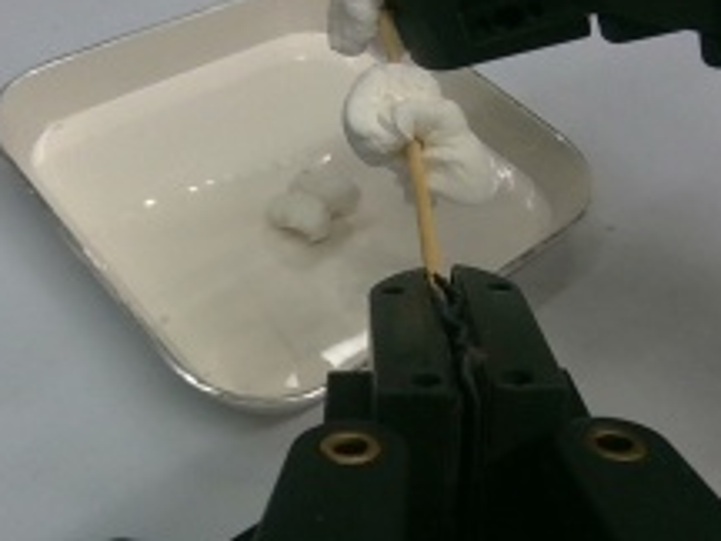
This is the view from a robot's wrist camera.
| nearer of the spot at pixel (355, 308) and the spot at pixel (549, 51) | spot at pixel (355, 308) |
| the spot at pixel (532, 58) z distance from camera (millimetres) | 307 |
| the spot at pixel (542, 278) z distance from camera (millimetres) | 230 |
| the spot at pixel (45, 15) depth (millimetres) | 290 |
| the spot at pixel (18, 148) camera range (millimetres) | 229 |
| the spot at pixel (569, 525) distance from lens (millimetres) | 65 |
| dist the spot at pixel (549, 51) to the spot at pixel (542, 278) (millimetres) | 129 |
